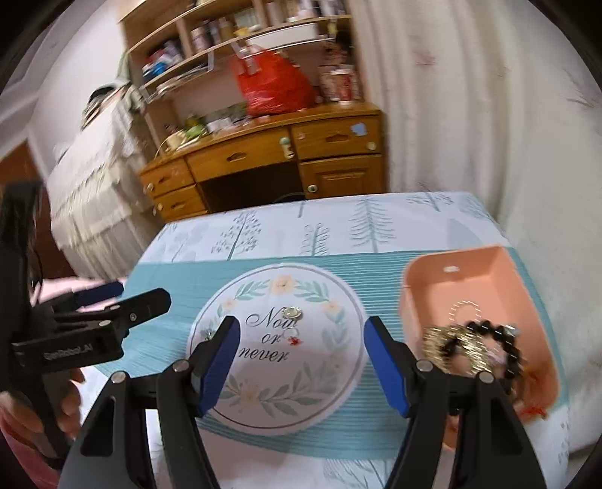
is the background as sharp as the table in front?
no, the desk and shelves in the back look softer and a bit blurry.
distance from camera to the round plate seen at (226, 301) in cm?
27.4
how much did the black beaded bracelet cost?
the photo doesn't show a price, so i can't tell what it cost.
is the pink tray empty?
no, there's some jewelry in it, including black beads.
